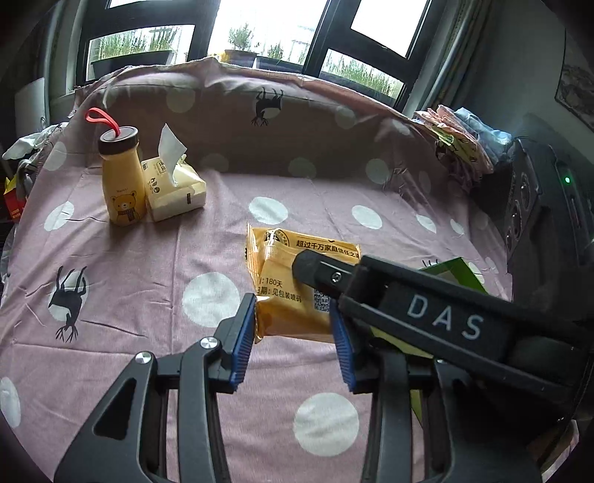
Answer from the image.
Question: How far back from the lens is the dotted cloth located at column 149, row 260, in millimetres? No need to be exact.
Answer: 247

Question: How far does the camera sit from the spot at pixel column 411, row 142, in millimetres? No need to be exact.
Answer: 567

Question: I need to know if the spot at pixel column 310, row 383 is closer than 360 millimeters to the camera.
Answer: yes

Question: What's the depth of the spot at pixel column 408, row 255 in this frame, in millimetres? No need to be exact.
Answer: 394

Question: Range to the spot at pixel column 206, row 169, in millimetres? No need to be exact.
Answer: 417

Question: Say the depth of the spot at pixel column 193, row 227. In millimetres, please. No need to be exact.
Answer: 306

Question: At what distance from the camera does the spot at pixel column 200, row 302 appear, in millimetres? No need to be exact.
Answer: 234

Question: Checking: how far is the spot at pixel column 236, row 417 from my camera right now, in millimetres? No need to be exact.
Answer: 158

